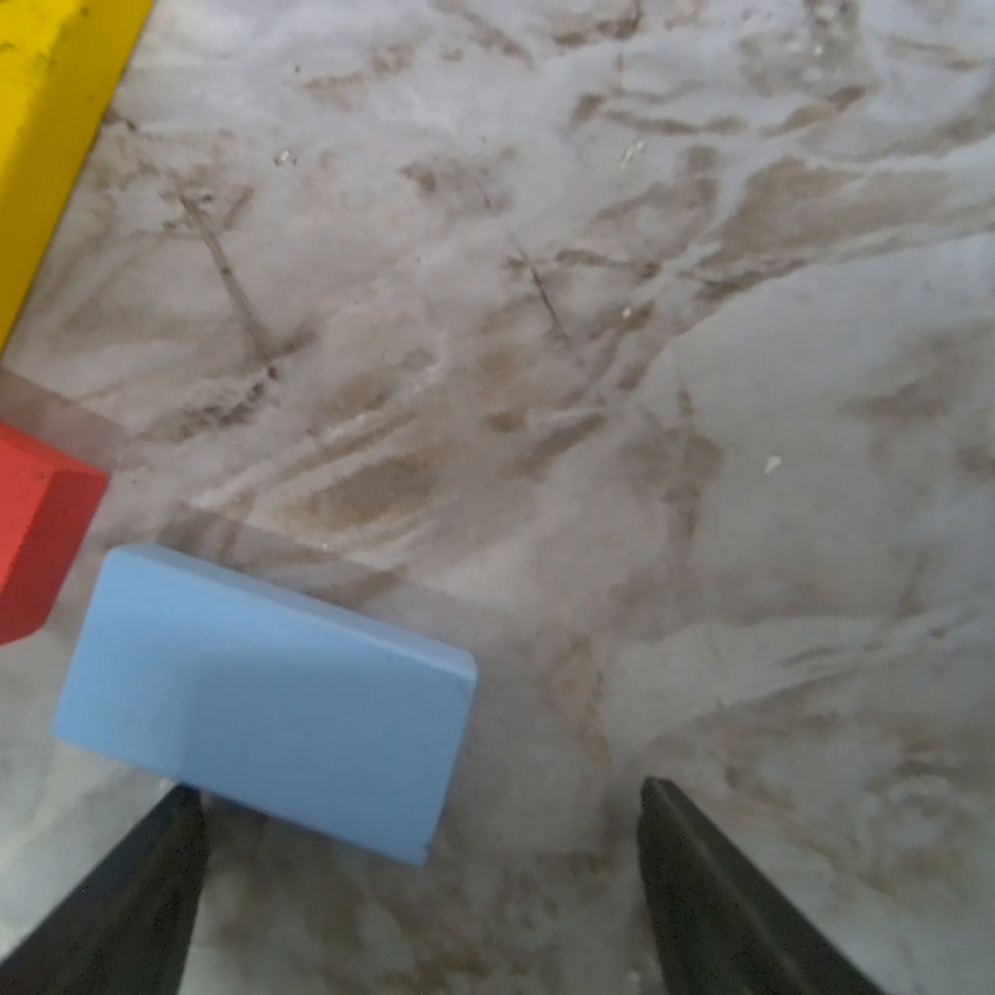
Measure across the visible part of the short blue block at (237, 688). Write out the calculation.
Actual span ≈ 5.9 cm
Endpoints: (81, 635), (454, 762)
Span in the image = √((454 - 81)² + (762 - 635)²) = 394 px
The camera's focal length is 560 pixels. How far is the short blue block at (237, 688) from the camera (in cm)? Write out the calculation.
Depth = focal length · actual span / span in the image = 560 · 5.9 / 394 = 8.4 cm
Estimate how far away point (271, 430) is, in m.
0.101
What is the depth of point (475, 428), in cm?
10.1
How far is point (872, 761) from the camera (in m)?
0.098
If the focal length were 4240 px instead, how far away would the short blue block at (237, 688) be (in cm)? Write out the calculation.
Depth = focal length · actual span / span in the image = 4240 · 5.9 / 394 = 63.5 cm
